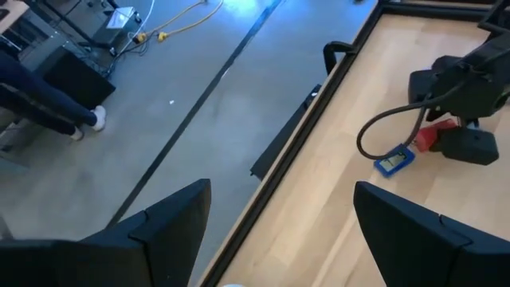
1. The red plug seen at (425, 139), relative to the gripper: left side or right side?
right
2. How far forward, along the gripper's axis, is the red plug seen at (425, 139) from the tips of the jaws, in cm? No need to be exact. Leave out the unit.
31
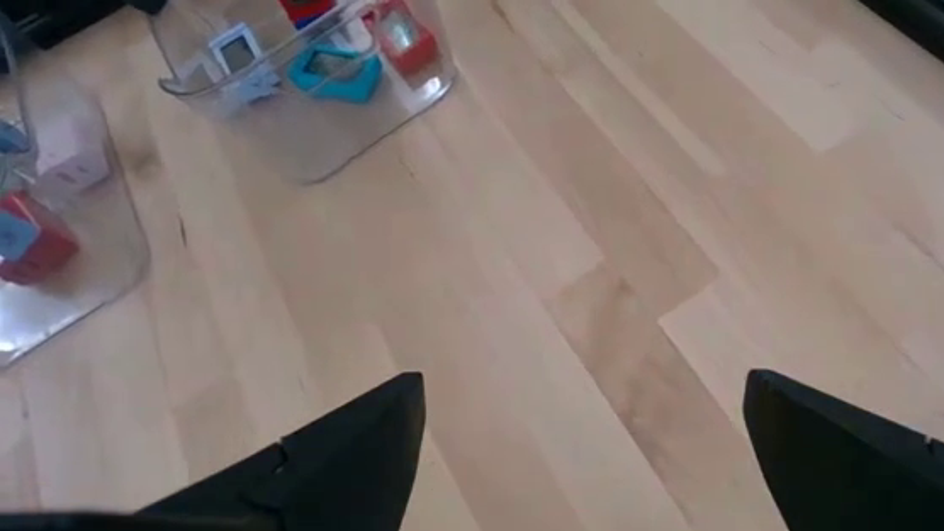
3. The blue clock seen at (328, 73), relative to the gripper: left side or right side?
left
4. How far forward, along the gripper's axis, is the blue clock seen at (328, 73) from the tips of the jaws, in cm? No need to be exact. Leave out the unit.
35
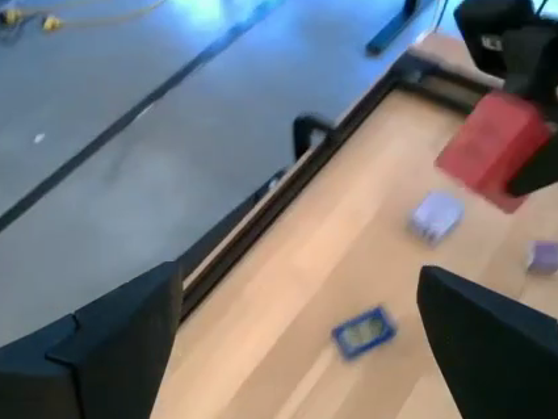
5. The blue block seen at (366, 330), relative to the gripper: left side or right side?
right
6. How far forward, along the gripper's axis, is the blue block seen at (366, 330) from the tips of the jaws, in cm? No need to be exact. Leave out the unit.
30
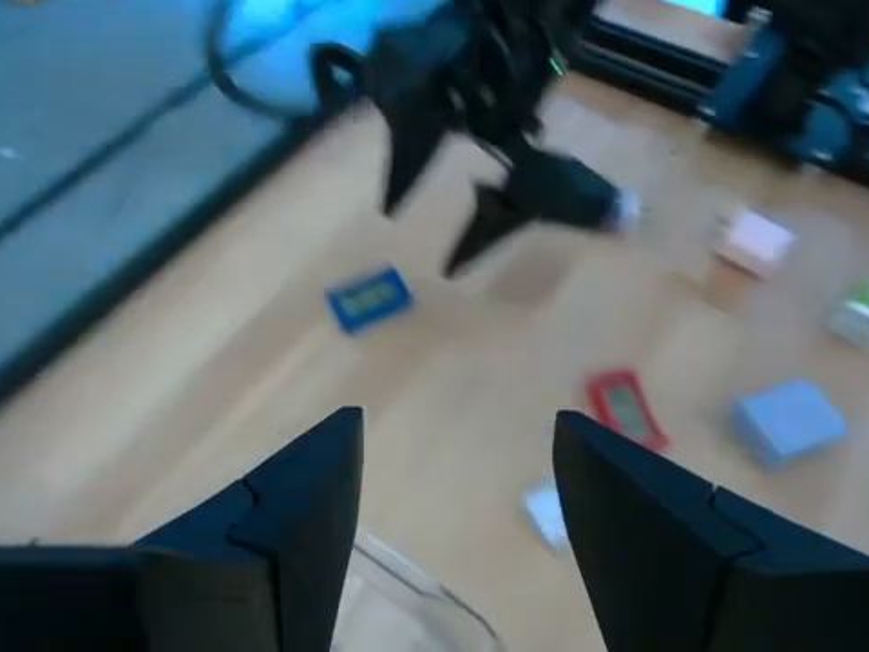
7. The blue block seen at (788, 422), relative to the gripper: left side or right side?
right
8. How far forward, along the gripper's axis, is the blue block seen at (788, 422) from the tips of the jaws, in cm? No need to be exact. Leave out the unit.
26
